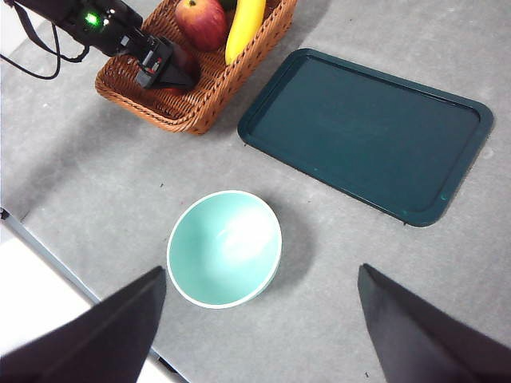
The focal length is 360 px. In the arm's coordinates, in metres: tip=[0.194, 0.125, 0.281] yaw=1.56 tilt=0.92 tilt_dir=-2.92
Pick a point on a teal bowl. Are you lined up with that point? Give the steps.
Teal bowl: pixel (224, 247)
Spot straight below the gripper: (340, 352)
Gap right in the picture ~ -0.118 m
Gap up in the picture ~ 0.111 m
Picture right, in the arm's axes = (cos(yaw), sin(yaw)) = (cos(1.56), sin(1.56)) = (0.011, 1.000)
Picture up, in the arm's axes = (-sin(yaw), cos(yaw)) = (-1.000, 0.011)
Move = gap right * picture right + gap up * picture up = -0.118 * (0.011, 1.000) + 0.111 * (-1.000, 0.011) = (-0.112, -0.117) m
Goal = tip + move = (0.194, 0.125) + (-0.112, -0.117) = (0.082, 0.008) m
Distance to move = sqrt((-0.112)**2 + (-0.117)**2) = 0.162 m
Lined up (within 0.02 m)? 0.162 >= 0.02, so no
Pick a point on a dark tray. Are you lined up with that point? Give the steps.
Dark tray: pixel (394, 141)
Spot straight below the gripper: (340, 352)
Gap right in the picture ~ 0.085 m
Gap up in the picture ~ 0.218 m
Picture right, in the arm's axes = (cos(yaw), sin(yaw)) = (cos(1.56), sin(1.56)) = (0.011, 1.000)
Picture up, in the arm's axes = (-sin(yaw), cos(yaw)) = (-1.000, 0.011)
Move = gap right * picture right + gap up * picture up = 0.085 * (0.011, 1.000) + 0.218 * (-1.000, 0.011) = (-0.217, 0.087) m
Goal = tip + move = (0.194, 0.125) + (-0.217, 0.087) = (-0.023, 0.212) m
Distance to move = sqrt((-0.217)**2 + 0.087**2) = 0.234 m
Lined up (within 0.02 m)? 0.234 >= 0.02, so no
